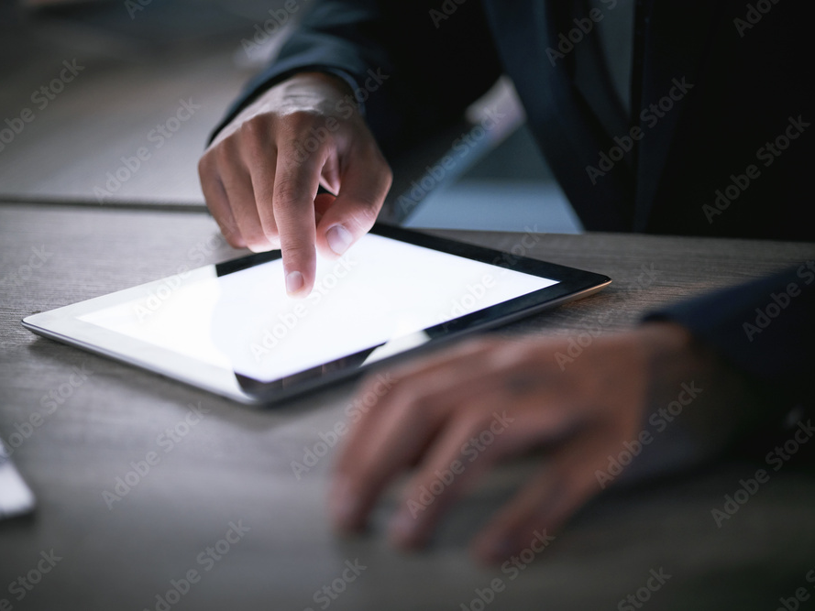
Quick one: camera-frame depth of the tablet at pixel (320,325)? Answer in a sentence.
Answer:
By my estimate, the tablet at pixel (320,325) is 48.6 cm from the camera.
